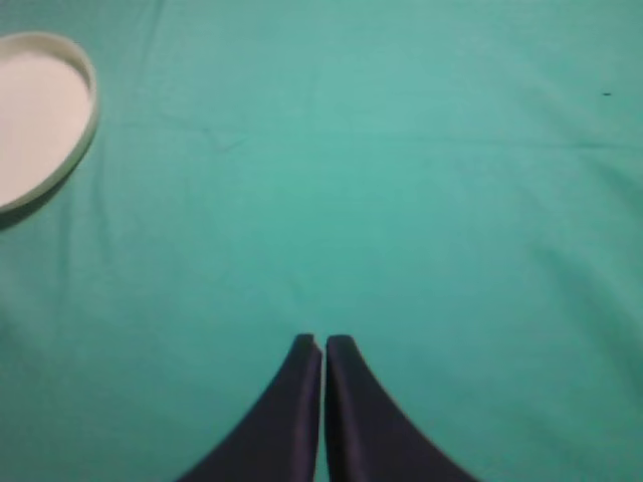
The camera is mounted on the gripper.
i need the depth for point <547, 460>
Answer in cm.
Answer: 27.1cm.
Of point <172, 275> and point <8, 152>, which is a longer way from the camera?
Answer: Point <8, 152>.
Is the gap between the camera and point <456, 415> smaller than 70cm?
Answer: Yes.
Is point <477, 123> less than 50cm away from where the picture was taken?
Answer: Yes.
Point <254, 36> is how far from the camera in cm?
Answer: 44.7cm.
depth from camera for point <311, 383>
Answer in cm.
Answer: 9.0cm.
